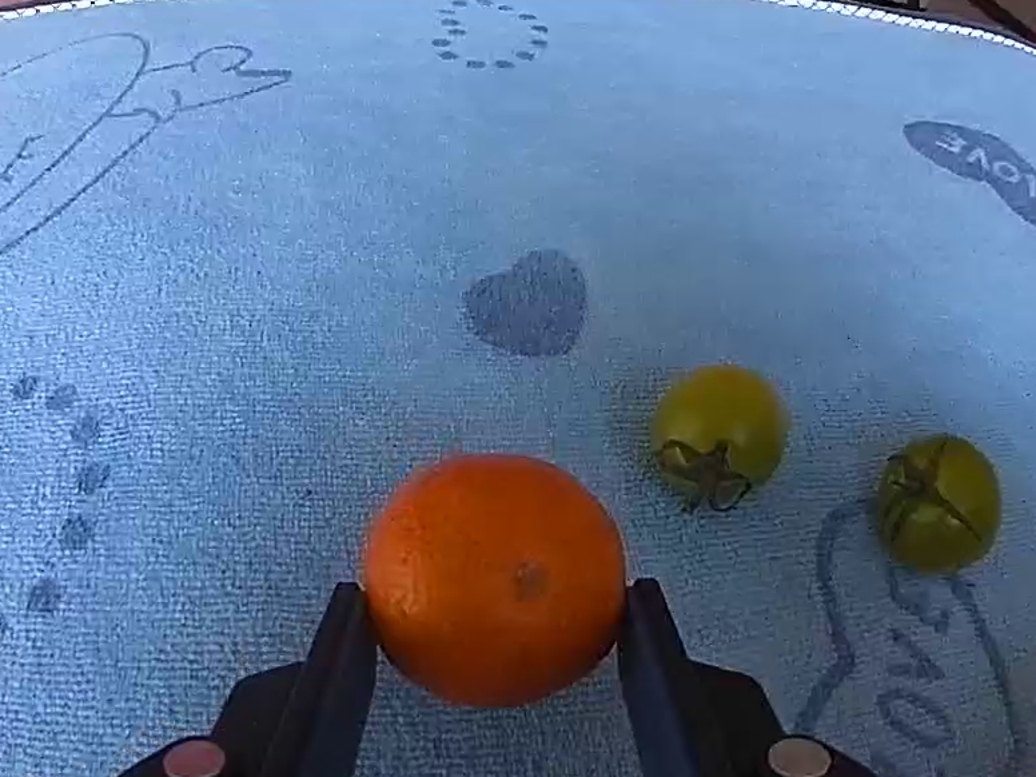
**How far off is the blue towel at (26, 383) from whoever took this picture?**
From where the picture was taken, the blue towel at (26, 383) is about 6.7 inches away.

**How wide should I open the fingers to get around the yellow-green tomato at (722, 419)?**
The yellow-green tomato at (722, 419) measures 1.2 inches across.

